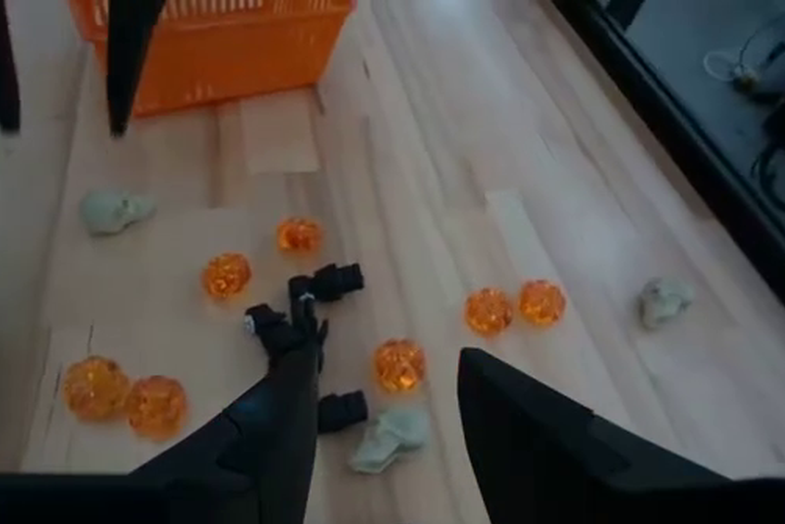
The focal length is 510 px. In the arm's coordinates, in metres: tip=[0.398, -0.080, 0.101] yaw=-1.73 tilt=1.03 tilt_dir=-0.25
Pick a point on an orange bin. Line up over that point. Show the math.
Orange bin: pixel (233, 47)
Spot straight below the gripper: (321, 505)
Offset right in the picture ~ -0.063 m
Offset up in the picture ~ 0.226 m
Picture right, in the arm's axes = (cos(yaw), sin(yaw)) = (cos(-1.73), sin(-1.73)) = (-0.159, -0.987)
Picture up, in the arm's axes = (-sin(yaw), cos(yaw)) = (0.987, -0.159)
Move = offset right * picture right + offset up * picture up = -0.063 * (-0.159, -0.987) + 0.226 * (0.987, -0.159) = (0.233, 0.026) m
Target = tip + move = (0.398, -0.080) + (0.233, 0.026) = (0.631, -0.054) m
Distance to move = sqrt(0.233**2 + 0.026**2) = 0.234 m
Lined up already (within 0.02 m)? 0.234 >= 0.02, so no
